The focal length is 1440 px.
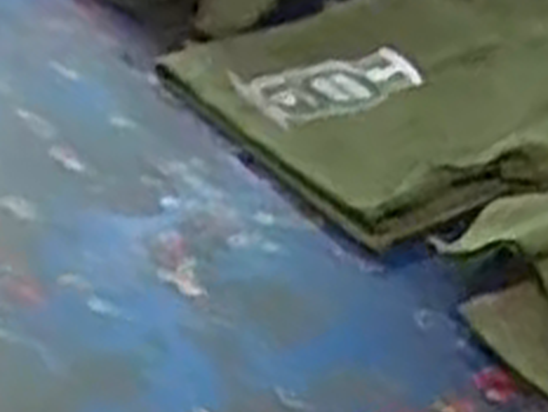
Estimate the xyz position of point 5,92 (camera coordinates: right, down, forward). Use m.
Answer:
(-0.186, -0.078, 0.992)

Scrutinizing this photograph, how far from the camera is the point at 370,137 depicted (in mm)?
923

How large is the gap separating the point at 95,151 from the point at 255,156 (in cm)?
10.4

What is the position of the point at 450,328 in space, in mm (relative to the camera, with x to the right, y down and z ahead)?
(91, 63, 762)

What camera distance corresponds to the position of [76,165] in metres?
0.905

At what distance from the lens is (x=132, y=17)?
3.433ft

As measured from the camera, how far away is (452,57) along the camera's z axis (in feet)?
3.323

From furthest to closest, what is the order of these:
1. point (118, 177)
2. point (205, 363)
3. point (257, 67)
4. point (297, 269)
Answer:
point (257, 67) > point (118, 177) > point (297, 269) > point (205, 363)

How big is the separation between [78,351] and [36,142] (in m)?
0.235

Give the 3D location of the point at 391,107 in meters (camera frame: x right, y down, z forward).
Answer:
(0.076, -0.065, 0.947)

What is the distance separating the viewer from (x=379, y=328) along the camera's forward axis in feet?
2.495

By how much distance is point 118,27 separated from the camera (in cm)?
104.3

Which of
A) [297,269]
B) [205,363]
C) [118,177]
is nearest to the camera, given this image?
[205,363]

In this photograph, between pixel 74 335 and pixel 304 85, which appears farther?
pixel 304 85

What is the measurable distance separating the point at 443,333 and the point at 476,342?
1.8 centimetres

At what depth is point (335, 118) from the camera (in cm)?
93.0

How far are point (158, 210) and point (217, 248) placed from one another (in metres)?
0.057

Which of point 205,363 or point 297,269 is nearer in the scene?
point 205,363

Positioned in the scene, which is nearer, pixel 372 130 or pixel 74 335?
pixel 74 335

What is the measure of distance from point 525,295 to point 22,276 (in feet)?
0.909

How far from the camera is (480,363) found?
742 mm

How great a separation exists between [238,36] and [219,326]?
0.995ft

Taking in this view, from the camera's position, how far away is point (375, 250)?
828mm
